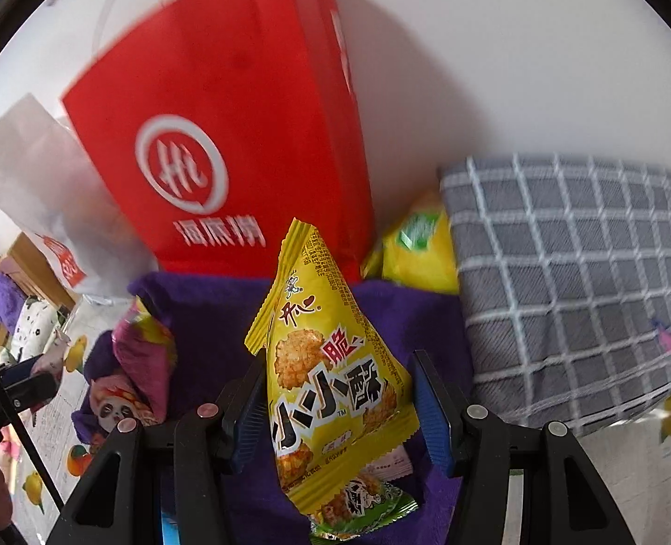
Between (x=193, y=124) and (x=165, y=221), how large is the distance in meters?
0.111

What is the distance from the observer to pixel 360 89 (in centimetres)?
21.3

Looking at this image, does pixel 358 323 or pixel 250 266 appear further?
pixel 250 266

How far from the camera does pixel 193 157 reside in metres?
0.166

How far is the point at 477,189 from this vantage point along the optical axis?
20.7 centimetres

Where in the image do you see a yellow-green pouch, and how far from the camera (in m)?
[419,249], 0.221 m

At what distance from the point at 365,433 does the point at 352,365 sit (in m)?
0.024

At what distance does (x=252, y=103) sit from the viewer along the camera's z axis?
0.136 m

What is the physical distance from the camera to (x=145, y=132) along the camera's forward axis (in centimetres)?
15.3

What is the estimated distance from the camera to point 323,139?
0.151 metres

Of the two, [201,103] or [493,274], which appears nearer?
[201,103]

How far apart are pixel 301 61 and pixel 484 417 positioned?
0.168m

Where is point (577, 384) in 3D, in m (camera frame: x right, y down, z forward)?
(0.163, 0.074, 0.131)

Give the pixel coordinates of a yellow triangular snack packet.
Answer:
(333, 375)

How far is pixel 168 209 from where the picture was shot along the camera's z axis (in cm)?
21.2

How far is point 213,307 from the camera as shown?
270 mm

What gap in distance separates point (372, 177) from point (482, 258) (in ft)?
0.460

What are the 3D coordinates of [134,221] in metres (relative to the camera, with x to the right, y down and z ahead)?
(-0.203, -0.053, 0.235)

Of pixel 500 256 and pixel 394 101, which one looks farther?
pixel 394 101
